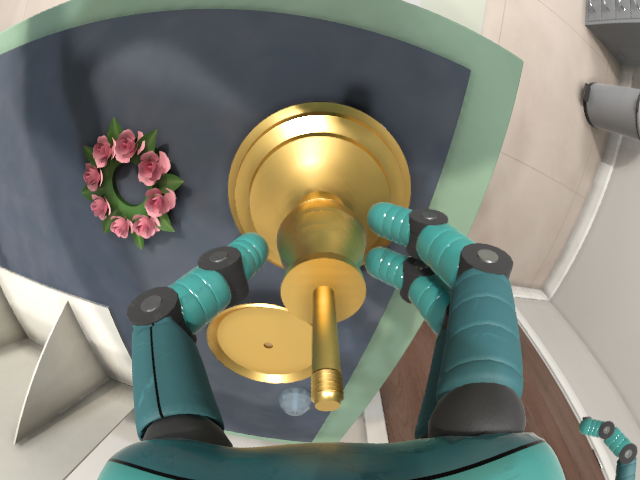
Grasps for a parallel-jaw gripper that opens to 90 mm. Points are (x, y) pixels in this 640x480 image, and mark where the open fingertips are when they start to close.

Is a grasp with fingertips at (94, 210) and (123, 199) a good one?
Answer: Yes

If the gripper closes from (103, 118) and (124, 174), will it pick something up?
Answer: Yes

